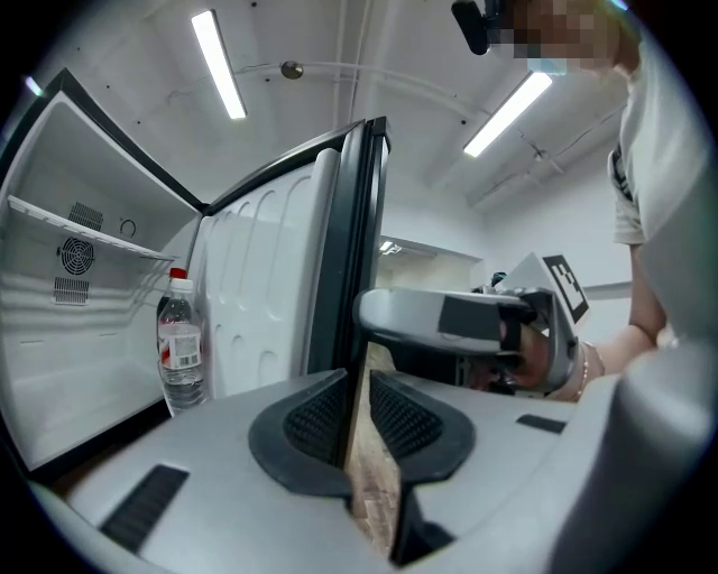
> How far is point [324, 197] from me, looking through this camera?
About 0.13 meters
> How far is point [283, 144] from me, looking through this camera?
About 2.37 meters
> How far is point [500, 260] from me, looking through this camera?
About 2.63 meters
